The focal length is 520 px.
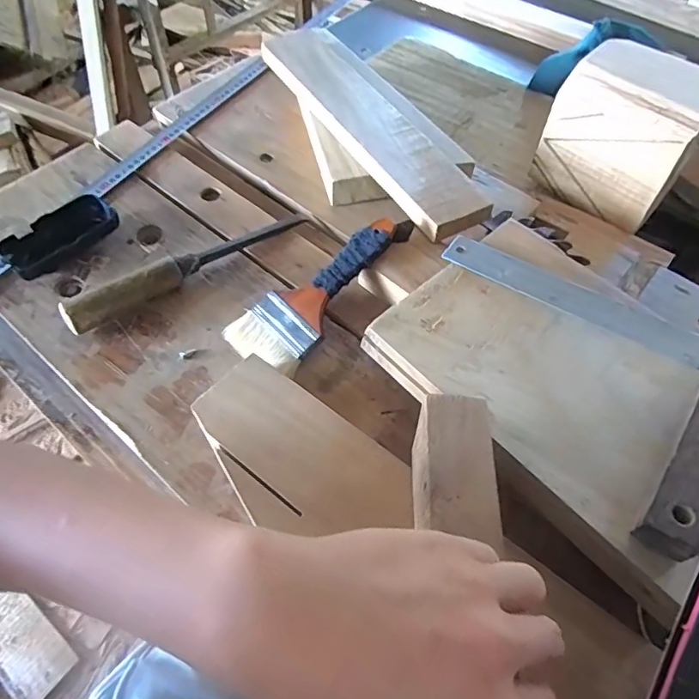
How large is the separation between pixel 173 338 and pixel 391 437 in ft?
0.72

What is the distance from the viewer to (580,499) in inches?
13.03

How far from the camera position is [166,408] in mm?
436

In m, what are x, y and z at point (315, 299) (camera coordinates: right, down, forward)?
(-0.031, -0.045, 0.467)

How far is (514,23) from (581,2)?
145 mm

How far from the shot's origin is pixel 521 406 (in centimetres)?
36.7

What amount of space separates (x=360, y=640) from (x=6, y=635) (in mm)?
1304

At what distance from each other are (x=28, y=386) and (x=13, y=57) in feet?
7.37

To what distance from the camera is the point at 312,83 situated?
598 mm

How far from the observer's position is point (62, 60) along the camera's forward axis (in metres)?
2.01

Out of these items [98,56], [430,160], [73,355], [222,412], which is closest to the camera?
[222,412]

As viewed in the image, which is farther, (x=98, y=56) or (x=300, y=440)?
(x=98, y=56)

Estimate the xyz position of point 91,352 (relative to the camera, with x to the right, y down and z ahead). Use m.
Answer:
(-0.235, 0.003, 0.470)

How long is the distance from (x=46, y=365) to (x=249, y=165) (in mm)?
320

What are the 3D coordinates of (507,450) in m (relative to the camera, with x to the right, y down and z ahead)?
(0.104, 0.067, 0.342)

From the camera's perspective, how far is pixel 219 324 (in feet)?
1.59

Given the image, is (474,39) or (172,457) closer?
(172,457)

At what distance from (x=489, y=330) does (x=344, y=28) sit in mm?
762

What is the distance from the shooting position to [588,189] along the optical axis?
59.2cm

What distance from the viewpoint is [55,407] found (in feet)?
1.49

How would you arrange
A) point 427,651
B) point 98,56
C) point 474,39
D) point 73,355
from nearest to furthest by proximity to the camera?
point 427,651 < point 73,355 < point 474,39 < point 98,56

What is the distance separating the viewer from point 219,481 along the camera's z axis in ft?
1.32

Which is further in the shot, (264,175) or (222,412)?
(264,175)
